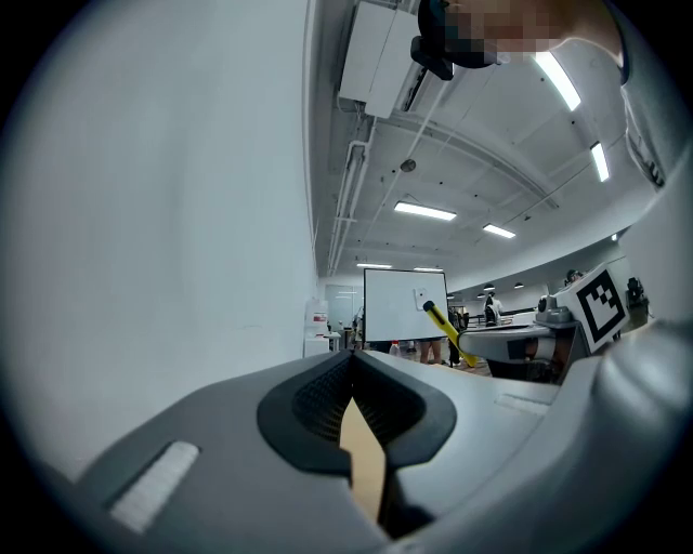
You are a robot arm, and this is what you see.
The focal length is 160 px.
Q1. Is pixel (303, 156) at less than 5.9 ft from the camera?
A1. Yes.

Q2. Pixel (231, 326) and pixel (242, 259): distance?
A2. About 0.6 ft.

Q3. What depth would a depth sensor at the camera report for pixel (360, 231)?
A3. About 14.7 ft.

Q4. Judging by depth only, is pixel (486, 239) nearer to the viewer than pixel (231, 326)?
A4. No.

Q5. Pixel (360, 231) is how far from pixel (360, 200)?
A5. About 4.1 ft.

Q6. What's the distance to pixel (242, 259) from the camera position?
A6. About 1.2 ft.

